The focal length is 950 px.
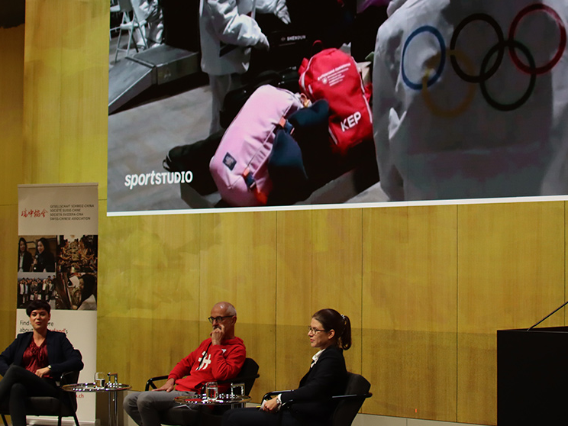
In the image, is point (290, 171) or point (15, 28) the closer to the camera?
point (290, 171)

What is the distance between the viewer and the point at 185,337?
736cm

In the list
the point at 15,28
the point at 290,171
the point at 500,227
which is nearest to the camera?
the point at 500,227

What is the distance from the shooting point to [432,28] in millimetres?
6063

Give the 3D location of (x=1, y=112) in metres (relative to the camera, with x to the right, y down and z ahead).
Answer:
(-2.84, -1.01, 9.57)

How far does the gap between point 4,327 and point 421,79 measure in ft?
17.4

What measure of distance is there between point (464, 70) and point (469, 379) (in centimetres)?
193

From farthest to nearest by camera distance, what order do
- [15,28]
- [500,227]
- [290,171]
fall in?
[15,28], [290,171], [500,227]

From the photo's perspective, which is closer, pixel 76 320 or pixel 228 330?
pixel 228 330

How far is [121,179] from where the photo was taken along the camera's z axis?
7798 millimetres

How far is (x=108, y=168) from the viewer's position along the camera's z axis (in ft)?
25.9

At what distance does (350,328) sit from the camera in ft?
19.1

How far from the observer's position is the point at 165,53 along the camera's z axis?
24.7 feet

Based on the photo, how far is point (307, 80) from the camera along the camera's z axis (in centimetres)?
671

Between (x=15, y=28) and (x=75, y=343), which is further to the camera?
(x=15, y=28)

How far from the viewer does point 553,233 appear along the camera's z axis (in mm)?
5561

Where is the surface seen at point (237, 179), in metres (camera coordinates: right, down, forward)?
(-0.34, -0.25, 7.09)

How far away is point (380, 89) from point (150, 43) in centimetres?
224

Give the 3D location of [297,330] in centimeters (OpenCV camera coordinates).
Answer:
(10, 83, 671)

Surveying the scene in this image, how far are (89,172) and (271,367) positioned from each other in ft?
7.92

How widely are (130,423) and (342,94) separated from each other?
3.35 m

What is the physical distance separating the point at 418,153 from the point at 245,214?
151 cm

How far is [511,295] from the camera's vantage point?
570cm
